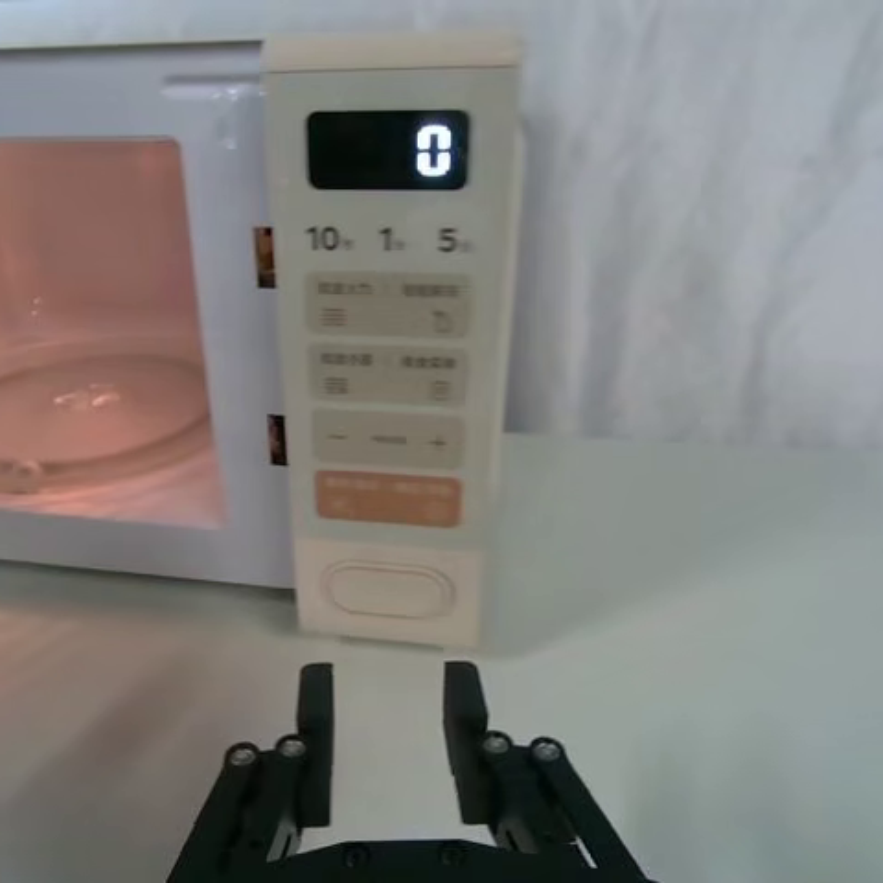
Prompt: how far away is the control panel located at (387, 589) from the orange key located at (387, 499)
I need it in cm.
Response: 4.5 cm

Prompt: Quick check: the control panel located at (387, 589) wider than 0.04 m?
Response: Yep

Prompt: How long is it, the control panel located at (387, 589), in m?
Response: 0.233 m

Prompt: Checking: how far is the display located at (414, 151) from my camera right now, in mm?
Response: 230 mm

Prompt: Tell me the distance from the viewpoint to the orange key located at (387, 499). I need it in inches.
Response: 11.4 in

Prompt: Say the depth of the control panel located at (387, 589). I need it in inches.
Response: 12.2 in

